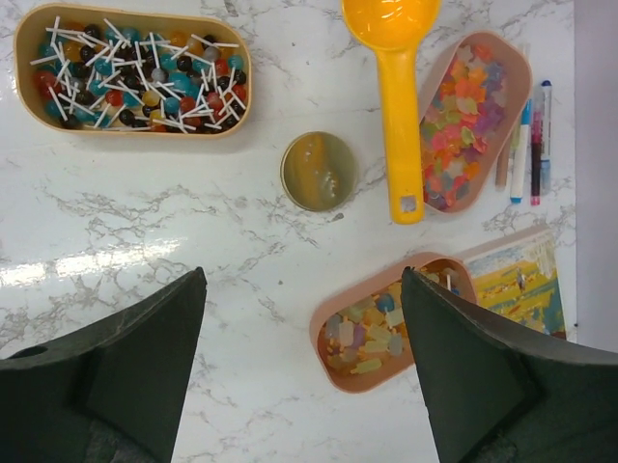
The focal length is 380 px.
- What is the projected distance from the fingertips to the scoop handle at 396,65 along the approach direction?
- Measured along the approach axis, the fingertips are short of the scoop handle at 396,65 by 5.6 inches.
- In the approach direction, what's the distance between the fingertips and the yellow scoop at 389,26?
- The gripper's remaining advance to be level with the yellow scoop at 389,26 is 6.5 inches.
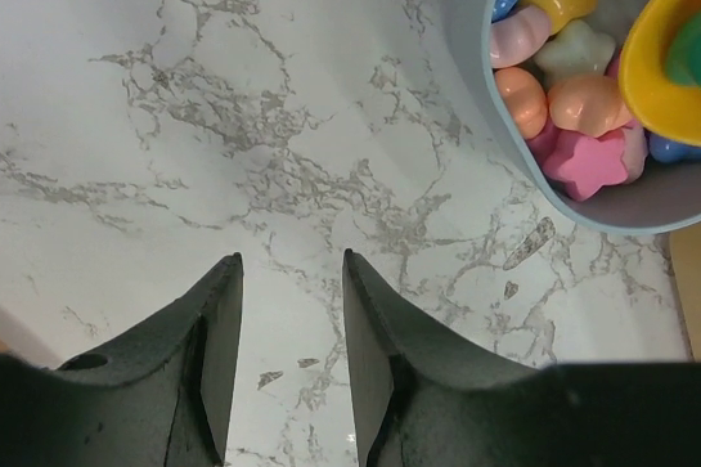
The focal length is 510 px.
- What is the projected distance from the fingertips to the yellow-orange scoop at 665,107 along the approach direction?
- Measured along the approach axis, the fingertips are short of the yellow-orange scoop at 665,107 by 0.7 inches.
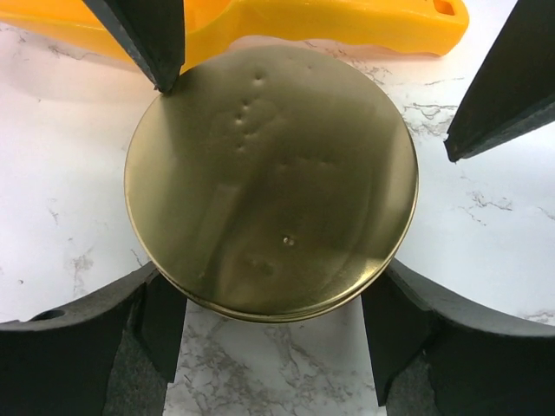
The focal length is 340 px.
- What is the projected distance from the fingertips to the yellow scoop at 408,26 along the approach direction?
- Measured along the approach axis, the fingertips are short of the yellow scoop at 408,26 by 3.6 inches.
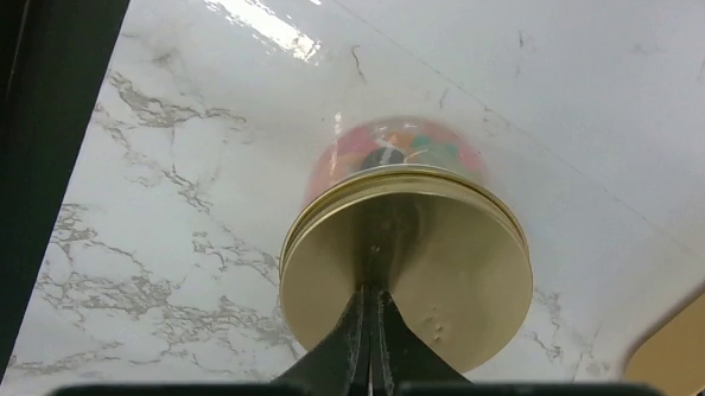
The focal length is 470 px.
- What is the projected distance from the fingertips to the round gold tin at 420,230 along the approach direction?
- Measured along the approach axis, the fingertips are short of the round gold tin at 420,230 by 0.4 inches.
